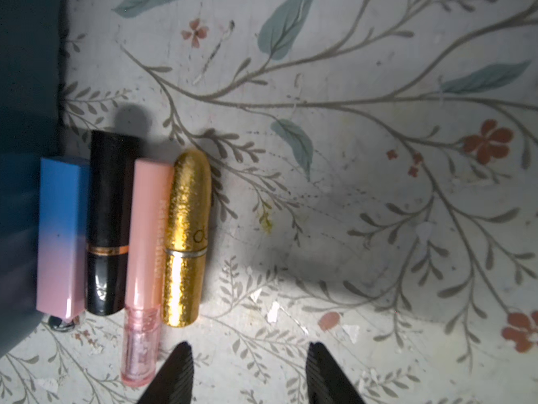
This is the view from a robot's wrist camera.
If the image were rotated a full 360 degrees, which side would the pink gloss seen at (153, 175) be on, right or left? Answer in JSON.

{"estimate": "left"}

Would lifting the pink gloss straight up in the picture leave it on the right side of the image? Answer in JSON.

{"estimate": "no"}

